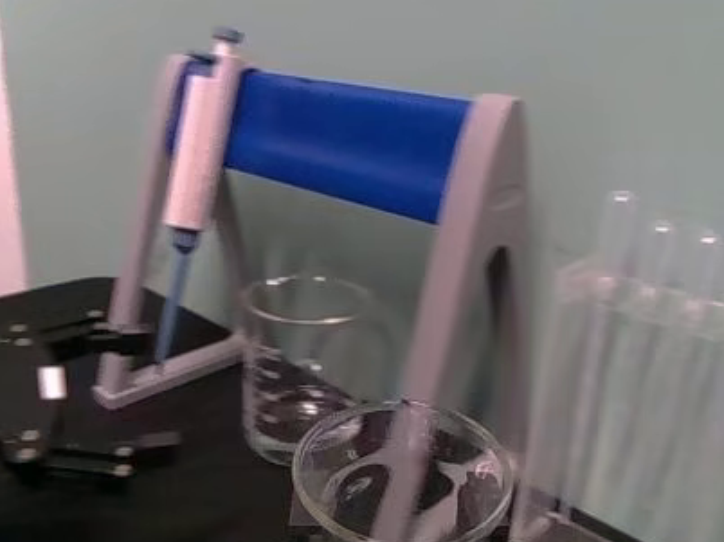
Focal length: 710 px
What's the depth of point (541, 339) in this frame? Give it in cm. Looks like 47.0 centimetres.
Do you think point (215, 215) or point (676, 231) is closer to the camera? Pretty sure it's point (676, 231).
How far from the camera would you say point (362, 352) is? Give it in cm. Somewhere near 50.9 centimetres.
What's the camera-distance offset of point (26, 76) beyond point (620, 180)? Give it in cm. It's 49.6 centimetres farther away.
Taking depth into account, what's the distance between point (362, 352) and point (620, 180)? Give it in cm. The distance is about 20.9 centimetres.
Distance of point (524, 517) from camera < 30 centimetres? No.
